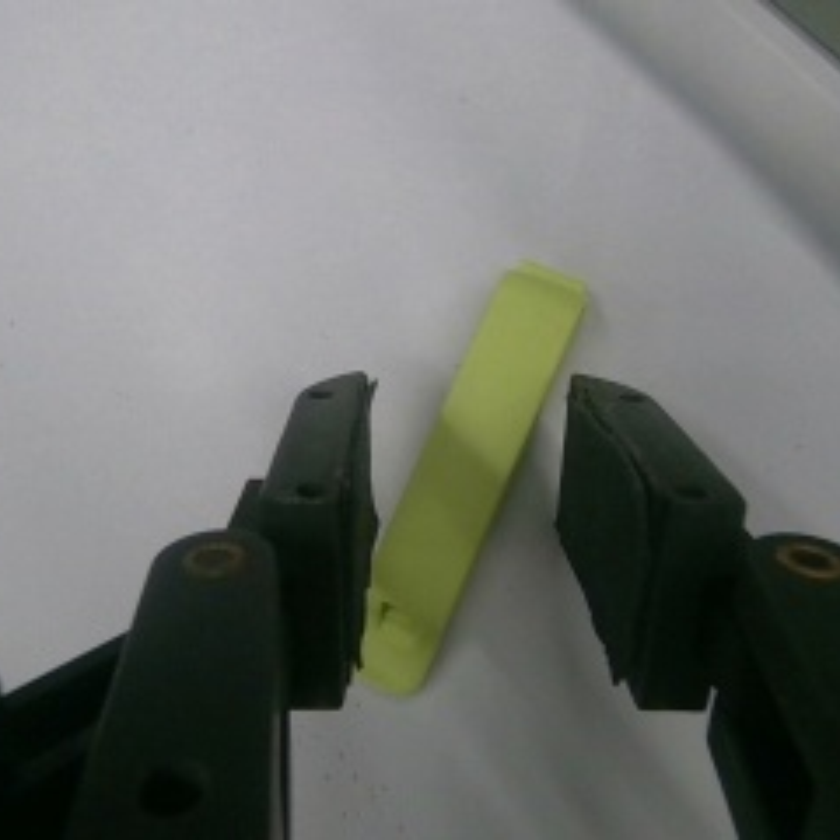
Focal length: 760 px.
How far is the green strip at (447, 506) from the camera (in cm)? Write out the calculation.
Actual size ≈ 6.7 cm
Endpoints: (372, 685), (549, 269)
Size in the image = √((549 - 372)² + (685 - 269)²) = 452 px
Depth = focal length × actual size / size in the image = 760 × 6.7 / 452 = 11.3 cm
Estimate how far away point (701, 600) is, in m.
0.071
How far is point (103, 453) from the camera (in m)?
0.129
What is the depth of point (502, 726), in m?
0.112
